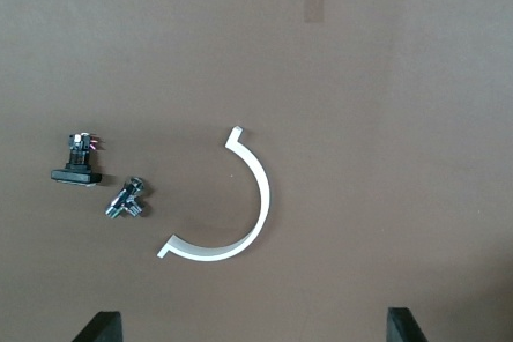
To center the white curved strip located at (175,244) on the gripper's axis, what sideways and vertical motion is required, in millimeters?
131mm to the left, then 92mm down

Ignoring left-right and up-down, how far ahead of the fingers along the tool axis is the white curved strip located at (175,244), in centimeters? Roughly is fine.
Roughly 40cm

